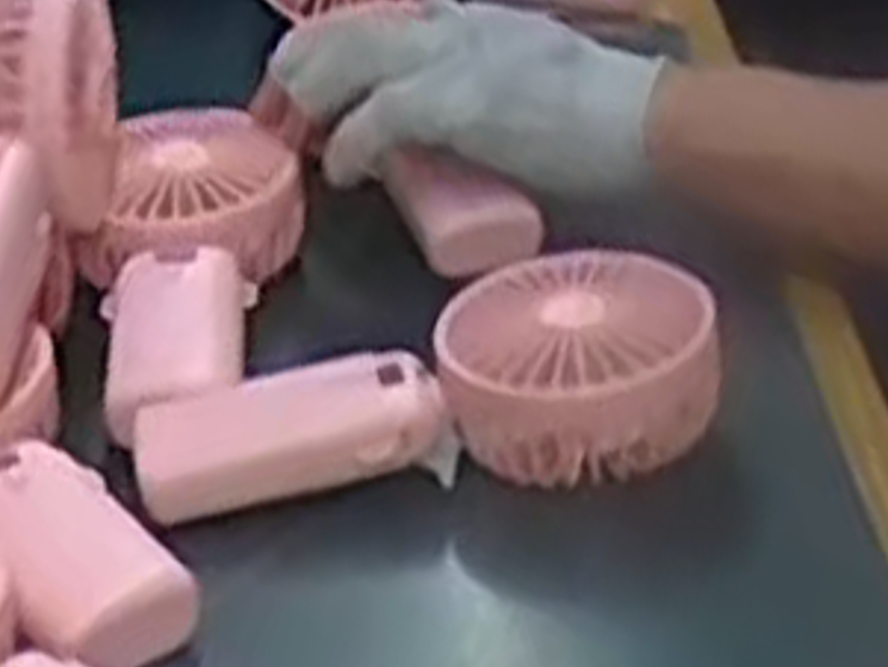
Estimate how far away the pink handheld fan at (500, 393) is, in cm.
70.9
